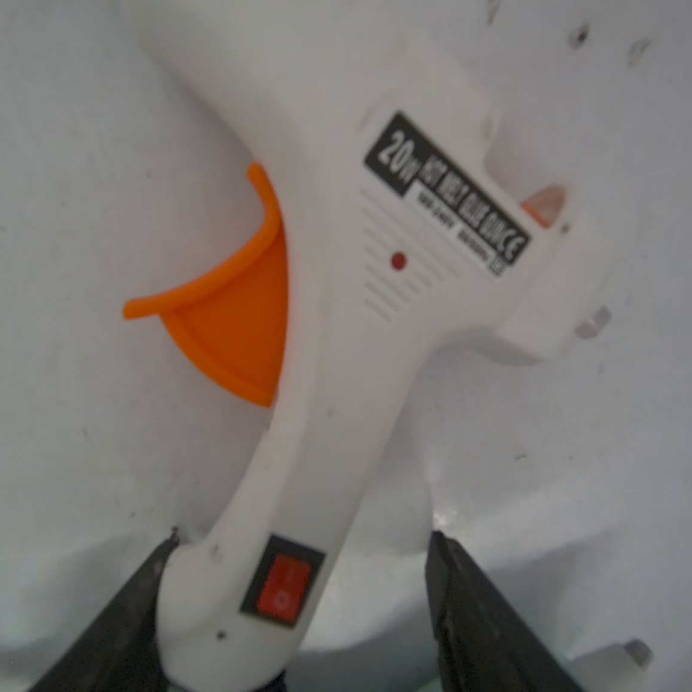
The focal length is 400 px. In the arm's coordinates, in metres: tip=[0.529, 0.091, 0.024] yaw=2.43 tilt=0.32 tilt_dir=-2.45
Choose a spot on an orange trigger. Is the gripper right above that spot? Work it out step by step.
Orange trigger: pixel (228, 325)
Spot straight below the gripper: (312, 549)
Error right in the image ≈ -0.018 m
Error up in the image ≈ 0.053 m
Image right, in the arm's axes = (cos(yaw), sin(yaw)) = (cos(2.43), sin(2.43)) = (-0.757, 0.653)
Image up, in the arm's axes = (-sin(yaw), cos(yaw)) = (-0.653, -0.757)
Move = error right · image right + error up · image up = -0.018 · (-0.757, 0.653) + 0.053 · (-0.653, -0.757) = (-0.021, -0.052) m
Target = tip + move = (0.529, 0.091) + (-0.021, -0.052) = (0.508, 0.039) m
Distance to move = √((-0.021)² + (-0.052)²) = 0.056 m
Lined up (within 0.02 m)? 0.056 ≥ 0.02, so no
